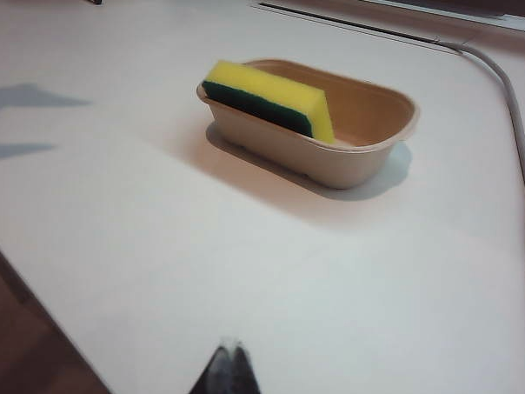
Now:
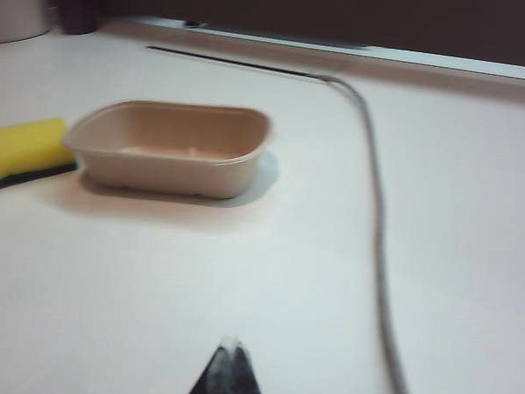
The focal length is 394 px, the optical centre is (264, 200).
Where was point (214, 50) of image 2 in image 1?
[330, 10]
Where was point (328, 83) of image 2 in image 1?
[460, 53]
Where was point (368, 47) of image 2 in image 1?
[503, 16]
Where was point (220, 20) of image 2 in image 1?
out of view
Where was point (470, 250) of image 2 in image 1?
out of view
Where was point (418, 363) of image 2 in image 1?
out of view
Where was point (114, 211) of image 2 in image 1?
[237, 165]
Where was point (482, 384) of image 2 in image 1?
out of view
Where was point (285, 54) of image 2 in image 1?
[408, 18]
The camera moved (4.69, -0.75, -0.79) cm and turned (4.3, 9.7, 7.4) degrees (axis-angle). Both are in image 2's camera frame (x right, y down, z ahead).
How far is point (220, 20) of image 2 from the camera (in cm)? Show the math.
Same point in image 1: out of view, so can't triangulate
Estimated depth ≈ 78.3 cm
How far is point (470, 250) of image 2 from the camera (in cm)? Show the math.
Same point in image 1: out of view, so can't triangulate
Estimated depth ≈ 30.1 cm
